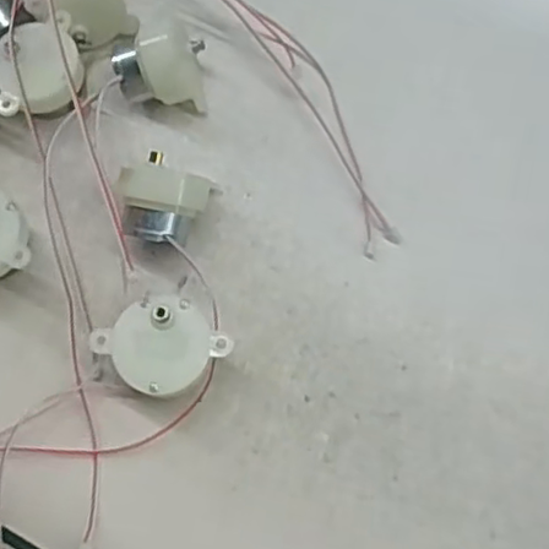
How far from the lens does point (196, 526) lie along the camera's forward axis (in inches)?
10.31

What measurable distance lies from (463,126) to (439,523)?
0.14 metres

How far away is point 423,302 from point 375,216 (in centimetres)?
3.5

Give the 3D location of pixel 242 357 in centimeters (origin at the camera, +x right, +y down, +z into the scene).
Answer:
(-1.1, 2.8, 27.7)

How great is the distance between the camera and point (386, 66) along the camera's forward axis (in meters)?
0.30

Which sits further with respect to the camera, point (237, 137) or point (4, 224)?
point (237, 137)

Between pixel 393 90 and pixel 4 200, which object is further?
pixel 393 90

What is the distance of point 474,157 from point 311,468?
0.13 meters

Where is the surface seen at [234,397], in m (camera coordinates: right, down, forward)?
(-0.014, 0.041, 0.272)

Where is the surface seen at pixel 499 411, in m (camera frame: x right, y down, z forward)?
(0.076, 0.045, 0.272)

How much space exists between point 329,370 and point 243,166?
82 mm

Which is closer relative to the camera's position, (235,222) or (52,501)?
(52,501)

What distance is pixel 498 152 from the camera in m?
0.29

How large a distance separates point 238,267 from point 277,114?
0.206 ft

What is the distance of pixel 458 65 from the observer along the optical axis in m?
0.30

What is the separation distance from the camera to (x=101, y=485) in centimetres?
26.4

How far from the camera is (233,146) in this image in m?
0.29

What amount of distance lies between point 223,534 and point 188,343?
62mm

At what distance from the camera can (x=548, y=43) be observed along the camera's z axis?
300mm

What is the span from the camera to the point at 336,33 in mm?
302

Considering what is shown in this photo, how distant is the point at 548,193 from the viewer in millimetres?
287
